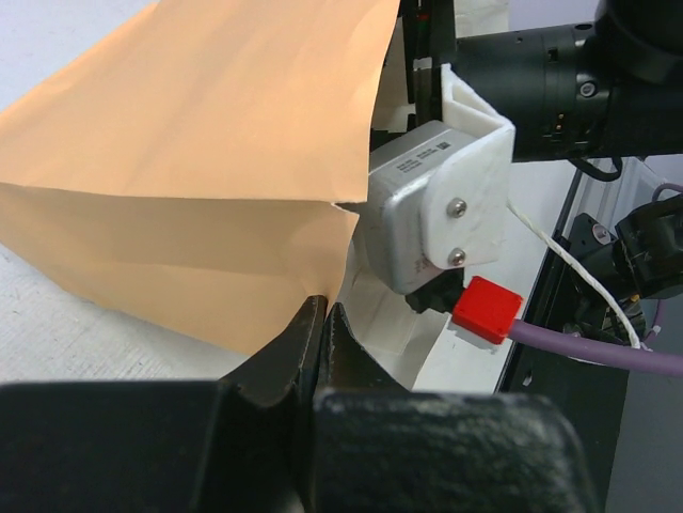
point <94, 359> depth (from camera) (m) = 0.297
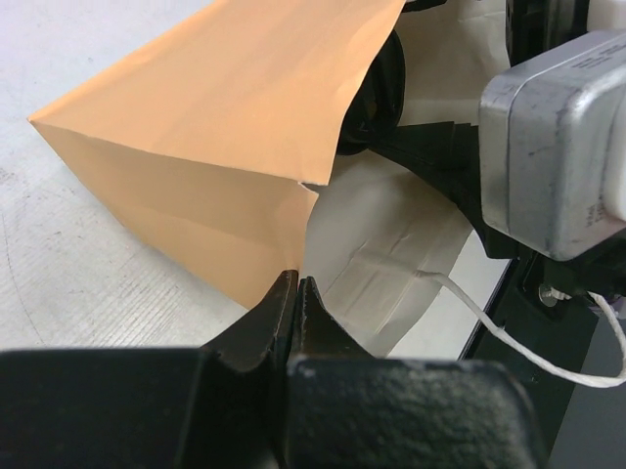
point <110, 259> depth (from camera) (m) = 0.329
